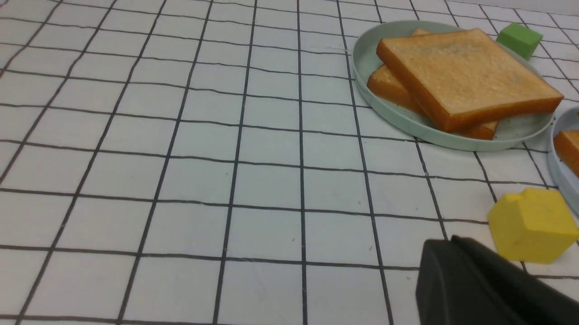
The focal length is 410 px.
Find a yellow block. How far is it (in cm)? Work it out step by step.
Pixel: (533, 225)
Endpoints: (524, 189), (542, 263)
Span in pixels = √((542 - 524)² + (263 - 189)²) = 76 px
Physical span ≈ 4.9 cm
Distance from the camera = focal length · physical span / span in pixels = 410 · 4.9 / 76 = 26.4 cm
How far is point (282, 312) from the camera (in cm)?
21.9
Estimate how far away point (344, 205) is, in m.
0.28
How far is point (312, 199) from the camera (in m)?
0.28
